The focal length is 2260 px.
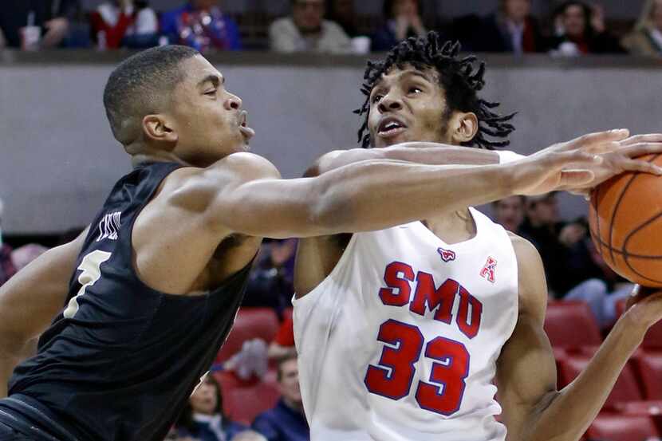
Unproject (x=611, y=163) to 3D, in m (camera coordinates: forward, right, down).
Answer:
(5.98, 0.74, -0.15)

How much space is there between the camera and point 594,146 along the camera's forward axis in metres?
5.65

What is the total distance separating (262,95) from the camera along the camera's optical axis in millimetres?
18531

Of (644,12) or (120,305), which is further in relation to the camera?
(644,12)

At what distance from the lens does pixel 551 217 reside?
17125 millimetres

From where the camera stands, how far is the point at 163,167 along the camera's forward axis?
6406 mm

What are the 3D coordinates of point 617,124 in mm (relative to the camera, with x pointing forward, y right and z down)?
(19672, 2494, -832)

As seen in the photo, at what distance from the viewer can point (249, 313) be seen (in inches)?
584

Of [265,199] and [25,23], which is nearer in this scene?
[265,199]

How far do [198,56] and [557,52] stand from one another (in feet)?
43.8

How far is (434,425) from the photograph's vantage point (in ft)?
22.3

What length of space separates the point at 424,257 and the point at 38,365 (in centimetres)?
140

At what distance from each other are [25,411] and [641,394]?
9950mm

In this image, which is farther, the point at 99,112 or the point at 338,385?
the point at 99,112

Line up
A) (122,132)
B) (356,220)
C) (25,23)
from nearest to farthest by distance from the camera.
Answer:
(356,220), (122,132), (25,23)

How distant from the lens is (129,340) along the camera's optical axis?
6.09 metres

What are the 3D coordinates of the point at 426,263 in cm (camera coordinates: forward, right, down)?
(705, 30, 13)

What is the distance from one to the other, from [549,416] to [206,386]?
573cm

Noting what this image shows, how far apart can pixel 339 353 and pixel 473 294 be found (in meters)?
0.49

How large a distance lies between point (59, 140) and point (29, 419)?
11937 mm

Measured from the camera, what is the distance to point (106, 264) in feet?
20.5

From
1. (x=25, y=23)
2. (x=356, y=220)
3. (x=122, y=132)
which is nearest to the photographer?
(x=356, y=220)

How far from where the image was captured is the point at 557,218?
17797 millimetres
